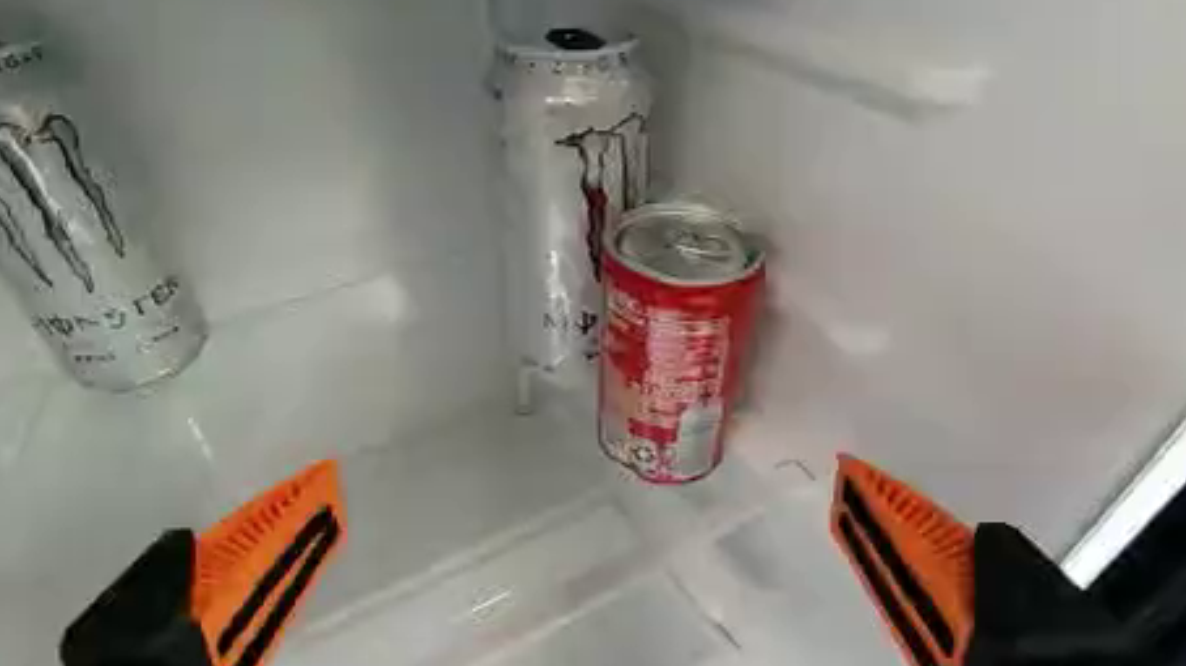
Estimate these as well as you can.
The real width of the short red can is roughly 0.054 m.
Looking through the camera, the short red can is about 0.211 m away.
Taking its longest dimension, the short red can measures about 0.110 m.
